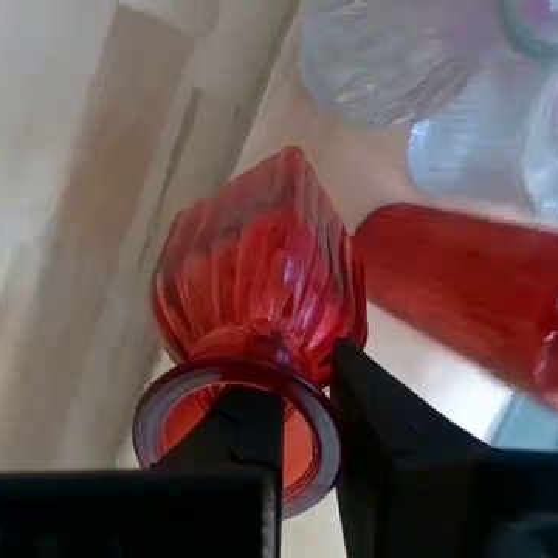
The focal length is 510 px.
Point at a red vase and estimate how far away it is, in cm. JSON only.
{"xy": [259, 276], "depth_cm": 10.9}
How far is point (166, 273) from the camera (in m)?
0.12
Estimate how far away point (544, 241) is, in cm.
14.9
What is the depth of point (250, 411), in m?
0.07
